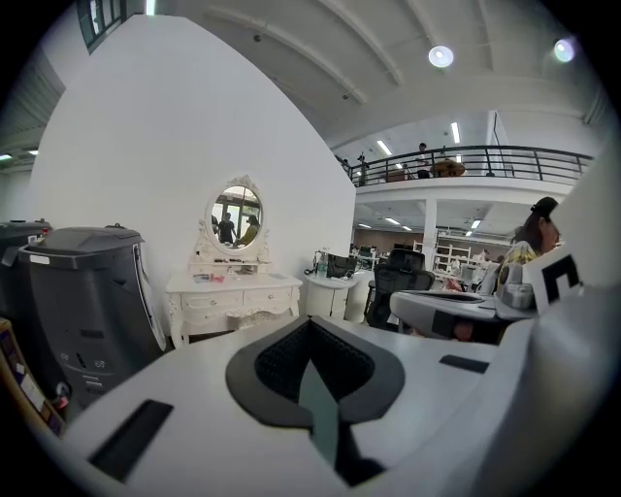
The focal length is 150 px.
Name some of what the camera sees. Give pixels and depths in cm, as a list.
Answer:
- table (233, 297): 87.8 cm

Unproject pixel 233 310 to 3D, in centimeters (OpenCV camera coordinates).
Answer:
(-52.0, 42.6, 88.6)

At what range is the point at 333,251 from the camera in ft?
6.756

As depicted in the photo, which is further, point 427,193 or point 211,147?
point 427,193

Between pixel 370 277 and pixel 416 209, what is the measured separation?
369.3cm

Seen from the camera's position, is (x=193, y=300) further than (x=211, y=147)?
No

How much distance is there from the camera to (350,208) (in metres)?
2.211

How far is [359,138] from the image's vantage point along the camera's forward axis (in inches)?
165.21

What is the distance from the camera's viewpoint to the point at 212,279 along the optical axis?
0.887 m

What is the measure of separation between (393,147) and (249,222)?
5787mm

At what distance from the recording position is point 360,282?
5.709 ft

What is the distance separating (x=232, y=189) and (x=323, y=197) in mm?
1087

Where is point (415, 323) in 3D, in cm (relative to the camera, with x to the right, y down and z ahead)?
(8.3, 6.0, 9.3)

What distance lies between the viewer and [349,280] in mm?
1427

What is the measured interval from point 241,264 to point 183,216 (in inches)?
23.56

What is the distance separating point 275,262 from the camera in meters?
1.478

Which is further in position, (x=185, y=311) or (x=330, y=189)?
(x=330, y=189)

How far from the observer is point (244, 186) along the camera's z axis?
1.174 m
